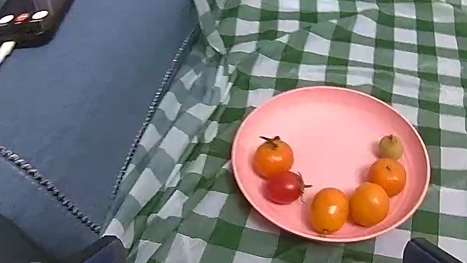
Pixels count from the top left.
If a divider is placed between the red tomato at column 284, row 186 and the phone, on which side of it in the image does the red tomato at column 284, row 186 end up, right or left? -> right
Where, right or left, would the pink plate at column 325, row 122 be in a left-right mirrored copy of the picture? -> left
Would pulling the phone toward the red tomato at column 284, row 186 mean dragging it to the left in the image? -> no
